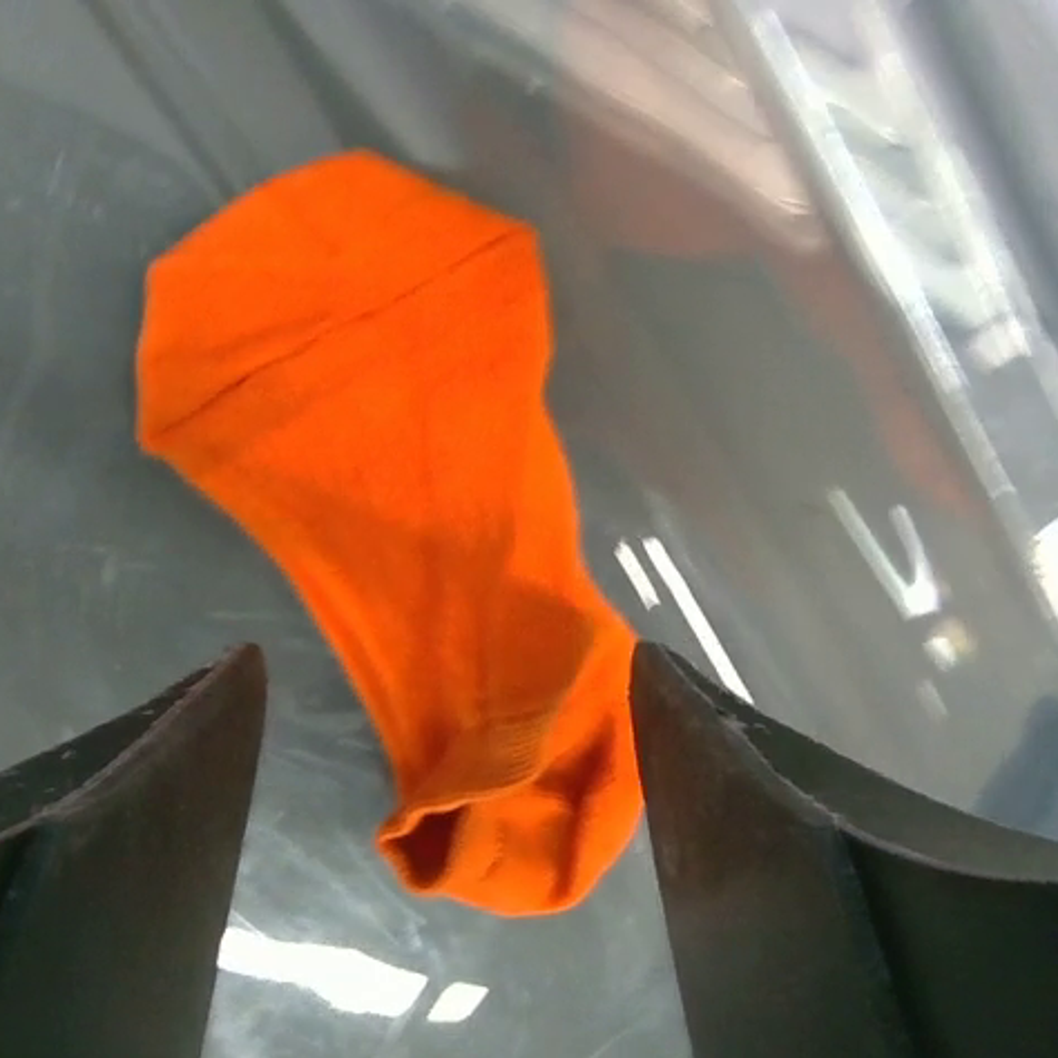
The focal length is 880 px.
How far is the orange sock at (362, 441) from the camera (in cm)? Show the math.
True size: about 14.4 cm
Edges: (297, 167), (475, 907)
Size in the image = sqrt((475 - 297)^2 + (907 - 167)^2) = 761 px
Distance from the camera = focal length * true size / size in the image = 880 * 14.4 / 761 = 16.7 cm
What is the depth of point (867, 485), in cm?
18.8
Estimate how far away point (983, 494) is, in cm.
19.2
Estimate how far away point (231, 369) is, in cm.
15.8
